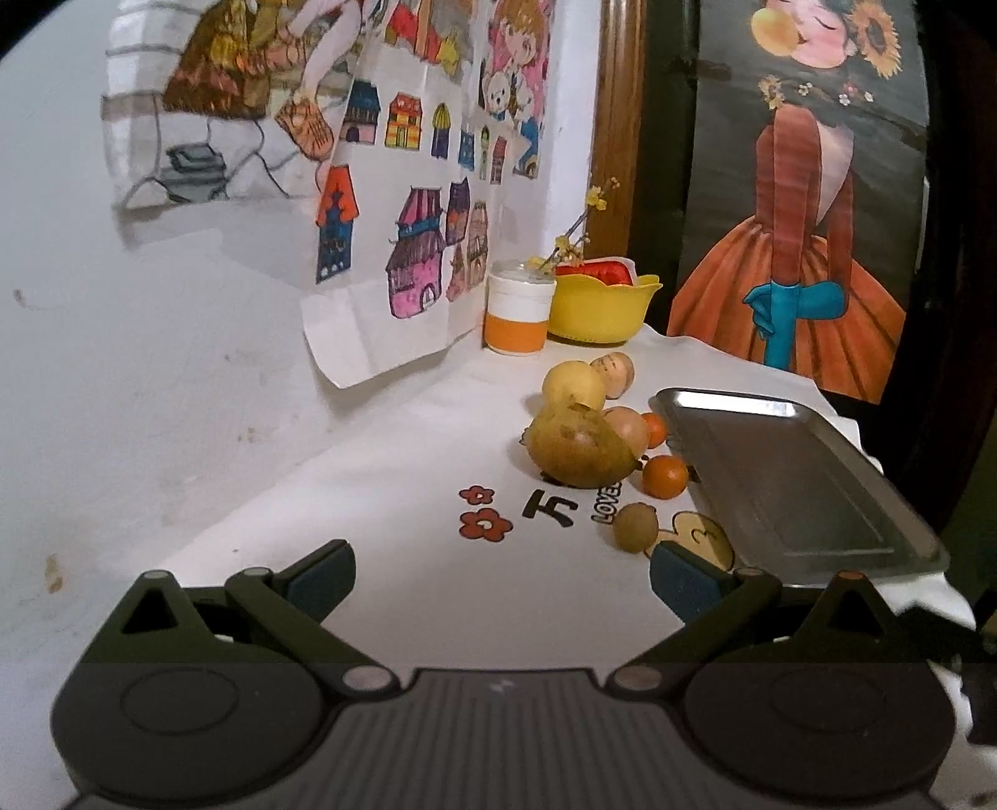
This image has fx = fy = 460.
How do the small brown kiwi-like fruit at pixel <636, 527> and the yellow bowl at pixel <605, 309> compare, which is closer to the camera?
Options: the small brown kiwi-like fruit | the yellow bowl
the small brown kiwi-like fruit
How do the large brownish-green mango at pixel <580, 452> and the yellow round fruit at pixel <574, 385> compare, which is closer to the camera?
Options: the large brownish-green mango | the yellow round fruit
the large brownish-green mango
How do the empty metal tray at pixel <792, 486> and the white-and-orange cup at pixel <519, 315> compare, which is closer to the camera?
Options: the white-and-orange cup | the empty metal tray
the empty metal tray
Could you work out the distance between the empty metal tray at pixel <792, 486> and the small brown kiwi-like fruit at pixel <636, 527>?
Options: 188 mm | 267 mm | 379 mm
188 mm
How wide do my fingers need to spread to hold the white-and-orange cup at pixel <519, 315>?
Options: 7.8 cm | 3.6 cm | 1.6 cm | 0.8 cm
7.8 cm
